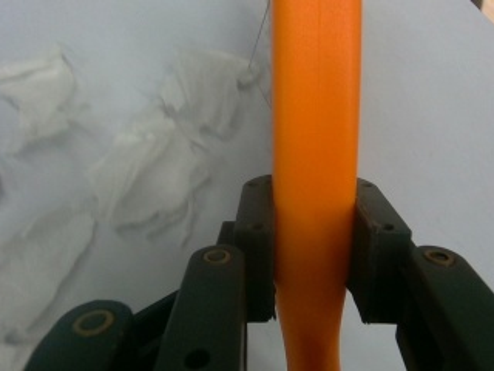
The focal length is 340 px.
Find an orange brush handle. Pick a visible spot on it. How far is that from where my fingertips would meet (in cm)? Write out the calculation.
Where the fingertips would meet: at (303, 204), depth ≈ 11.2 cm
Orange brush handle: at (317, 27), depth ≈ 7.8 cm
Forward = object depth − fingertip depth = 7.8 − 11.2 = -3.4 cm
Right of the fingertips ≈ 0.0 cm
Down from the fingertips ≈ -4.3 cm
Distance = √(forward² + right² + down²) = √((-3.4)² + 0.0² + (-4.3)²) = 5.5 cm
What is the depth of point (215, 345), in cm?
4.9
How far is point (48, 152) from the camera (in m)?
0.15
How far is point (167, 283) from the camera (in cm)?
15.2
